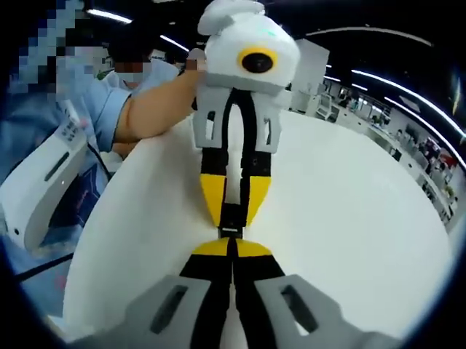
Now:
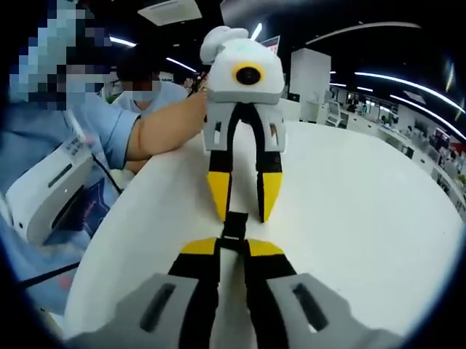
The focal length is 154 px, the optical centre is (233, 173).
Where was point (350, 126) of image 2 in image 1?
[340, 121]
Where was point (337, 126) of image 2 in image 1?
[326, 119]
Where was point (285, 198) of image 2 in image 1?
[273, 194]
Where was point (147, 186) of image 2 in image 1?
[134, 174]
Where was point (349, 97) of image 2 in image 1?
[342, 92]
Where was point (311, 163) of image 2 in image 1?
[299, 159]
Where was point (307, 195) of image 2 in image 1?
[294, 193]
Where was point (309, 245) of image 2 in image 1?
[294, 244]
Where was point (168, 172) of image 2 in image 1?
[155, 159]
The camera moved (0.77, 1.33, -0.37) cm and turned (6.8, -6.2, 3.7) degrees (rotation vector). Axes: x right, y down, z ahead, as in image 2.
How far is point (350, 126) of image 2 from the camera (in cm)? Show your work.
Match in image 1: (340, 121)
Lens distortion: too large to triangulate
Depth by eye ≈ 211.5 cm
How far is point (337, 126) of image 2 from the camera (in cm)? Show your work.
Match in image 1: (326, 119)
Lens distortion: too large to triangulate
Depth by eye ≈ 260.1 cm
